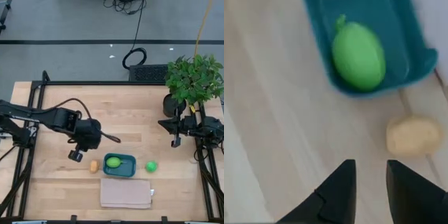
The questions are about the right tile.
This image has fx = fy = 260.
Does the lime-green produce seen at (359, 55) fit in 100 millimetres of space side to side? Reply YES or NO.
YES

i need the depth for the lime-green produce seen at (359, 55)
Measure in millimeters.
248 millimetres

